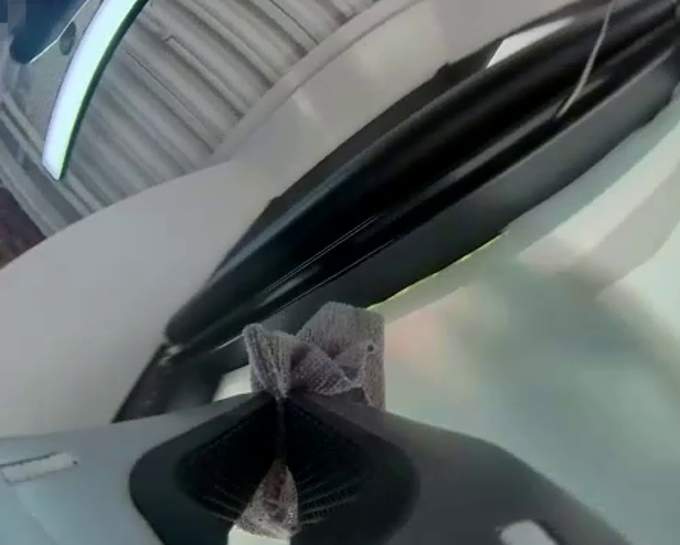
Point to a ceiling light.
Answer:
(92,51)

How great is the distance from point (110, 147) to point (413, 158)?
2.045 meters

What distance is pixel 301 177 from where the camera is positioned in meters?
1.016

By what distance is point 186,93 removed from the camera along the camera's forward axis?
0.974 meters

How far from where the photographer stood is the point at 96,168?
1079mm

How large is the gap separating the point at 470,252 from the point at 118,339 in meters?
0.486

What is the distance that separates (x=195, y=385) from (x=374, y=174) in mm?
332

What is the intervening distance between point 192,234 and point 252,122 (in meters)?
0.733

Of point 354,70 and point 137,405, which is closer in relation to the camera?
point 137,405

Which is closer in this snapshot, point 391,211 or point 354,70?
point 391,211

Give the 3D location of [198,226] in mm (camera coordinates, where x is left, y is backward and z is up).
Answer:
(394, -569, 136)

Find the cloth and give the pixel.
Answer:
(328, 353)

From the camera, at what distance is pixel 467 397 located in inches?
4.73

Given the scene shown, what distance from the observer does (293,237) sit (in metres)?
0.194

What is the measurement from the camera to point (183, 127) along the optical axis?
3.525 ft

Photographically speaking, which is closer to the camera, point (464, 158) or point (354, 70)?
point (464, 158)

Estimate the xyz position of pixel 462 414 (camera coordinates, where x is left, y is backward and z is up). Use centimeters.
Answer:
(-7.2, -11.5, -7.7)

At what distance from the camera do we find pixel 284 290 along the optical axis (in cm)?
18.7

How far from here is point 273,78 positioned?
3.317 feet
